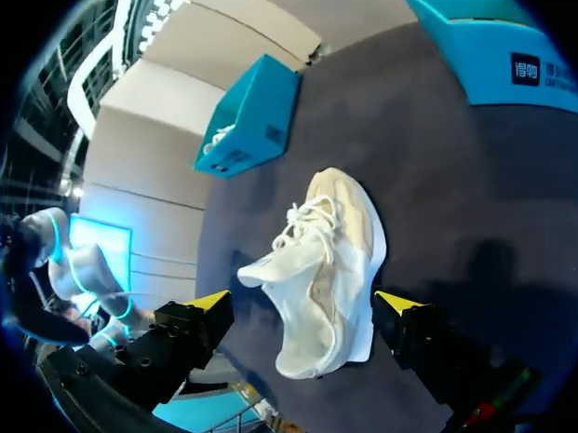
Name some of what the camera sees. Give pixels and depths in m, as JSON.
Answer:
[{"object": "shoe", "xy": [328, 275], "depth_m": 0.184}]

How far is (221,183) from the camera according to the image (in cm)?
77.7

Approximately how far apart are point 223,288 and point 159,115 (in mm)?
1541

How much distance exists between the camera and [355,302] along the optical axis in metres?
0.19

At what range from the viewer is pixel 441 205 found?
0.18m

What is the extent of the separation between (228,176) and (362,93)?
0.53 meters

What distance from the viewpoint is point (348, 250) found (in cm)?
20.7

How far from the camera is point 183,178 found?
1641 millimetres

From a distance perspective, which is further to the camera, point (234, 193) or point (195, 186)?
point (195, 186)

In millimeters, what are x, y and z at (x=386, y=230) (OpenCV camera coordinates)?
(130, 18, 239)

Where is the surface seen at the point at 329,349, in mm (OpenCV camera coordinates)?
(41, 143, 173)

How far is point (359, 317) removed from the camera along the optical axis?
19.8cm

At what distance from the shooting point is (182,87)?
1429mm

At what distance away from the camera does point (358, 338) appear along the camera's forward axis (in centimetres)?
20.0

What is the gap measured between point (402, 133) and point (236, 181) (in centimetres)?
53.6

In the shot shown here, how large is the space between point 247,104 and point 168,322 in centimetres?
44.2

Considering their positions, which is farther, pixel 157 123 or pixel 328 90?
pixel 157 123

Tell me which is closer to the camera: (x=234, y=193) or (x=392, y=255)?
(x=392, y=255)
